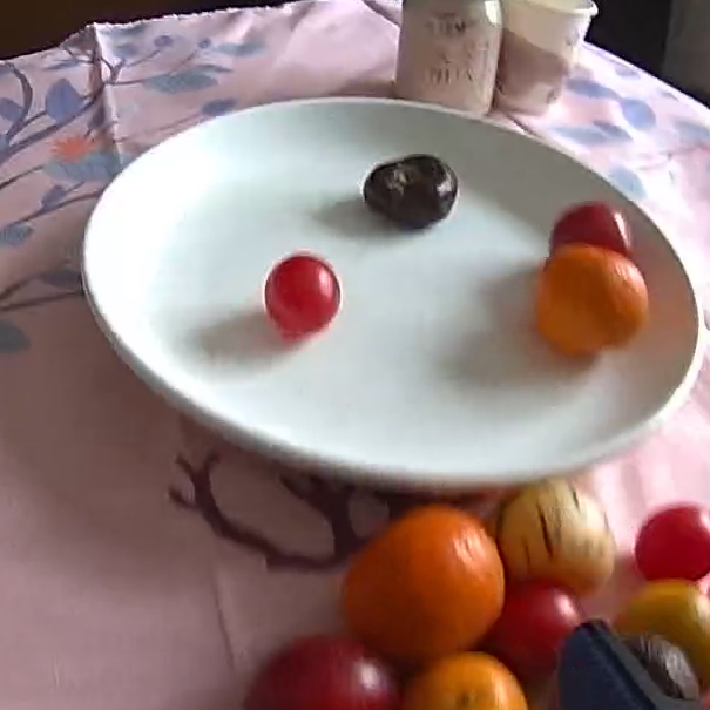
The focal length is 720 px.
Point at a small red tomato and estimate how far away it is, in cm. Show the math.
Location: (303, 293)
Opposite edges: (266, 316), (336, 274)
Size in the image = √((336 − 266)² + (316 − 274)²) = 82 px
Physical size ≈ 3.1 cm
Depth = focal length × physical size / size in the image = 720 × 3.1 / 82 = 27.2 cm
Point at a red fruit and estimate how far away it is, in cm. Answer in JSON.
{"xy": [593, 229], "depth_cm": 27.7}
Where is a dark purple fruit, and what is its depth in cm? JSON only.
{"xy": [408, 191], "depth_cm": 32.1}
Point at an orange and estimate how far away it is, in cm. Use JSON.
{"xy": [590, 299], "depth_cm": 24.7}
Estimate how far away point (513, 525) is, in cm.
19.5
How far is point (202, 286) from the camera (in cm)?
29.8
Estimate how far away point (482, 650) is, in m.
0.19
